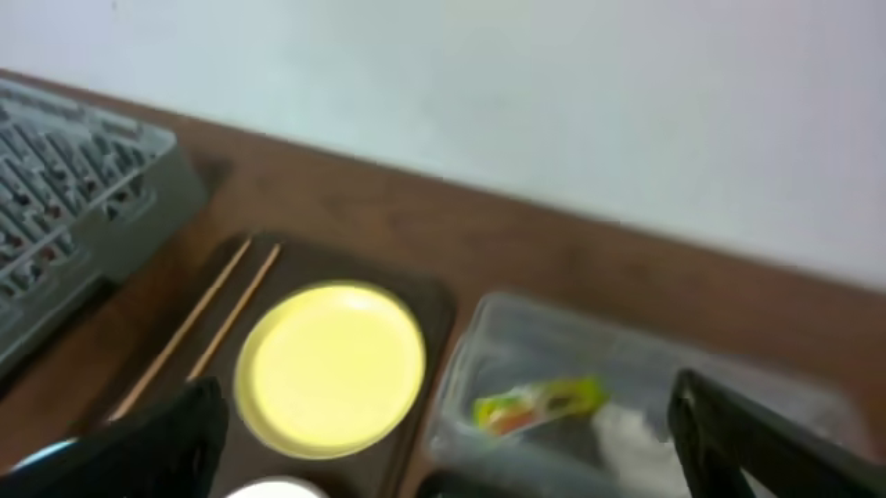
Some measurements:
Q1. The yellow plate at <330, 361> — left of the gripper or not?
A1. yes

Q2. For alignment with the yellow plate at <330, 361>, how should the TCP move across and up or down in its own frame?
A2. 4.6 inches to the left; 9.3 inches down

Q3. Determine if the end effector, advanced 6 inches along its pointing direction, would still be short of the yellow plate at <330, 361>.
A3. yes

